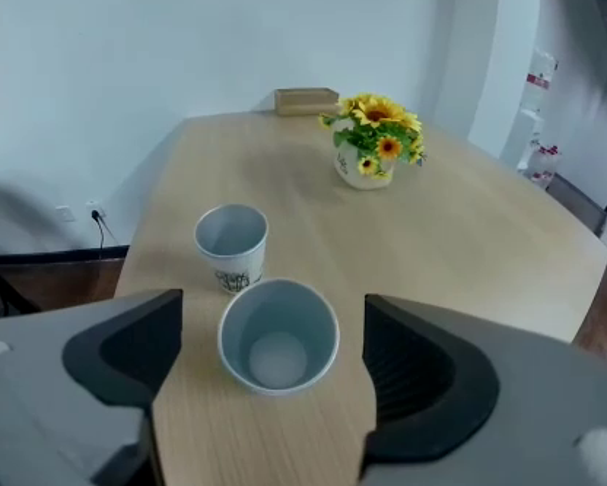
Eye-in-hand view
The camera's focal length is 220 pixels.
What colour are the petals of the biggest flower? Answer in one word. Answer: Yellow
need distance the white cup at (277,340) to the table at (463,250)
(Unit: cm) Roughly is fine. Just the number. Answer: 32
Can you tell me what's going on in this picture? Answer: A gripper with dark fingers is positioned over a pale wooden table holding two cups, a pot of artificial-looking flowers and a small tan box or tray near the wall.
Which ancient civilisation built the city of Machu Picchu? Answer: Machu Picchu was built by the Inca.
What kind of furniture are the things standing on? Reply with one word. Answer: Table
